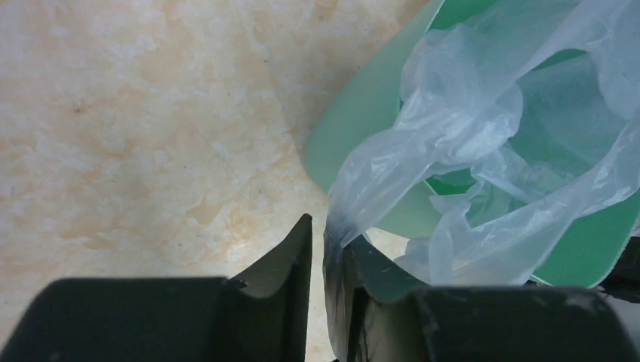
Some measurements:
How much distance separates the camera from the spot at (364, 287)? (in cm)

7.0 cm

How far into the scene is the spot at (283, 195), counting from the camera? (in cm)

41.5 cm

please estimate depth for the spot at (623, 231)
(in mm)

231 mm

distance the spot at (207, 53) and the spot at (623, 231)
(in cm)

43.2 cm

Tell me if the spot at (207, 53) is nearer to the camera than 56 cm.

Yes

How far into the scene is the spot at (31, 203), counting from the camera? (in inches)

13.0 in

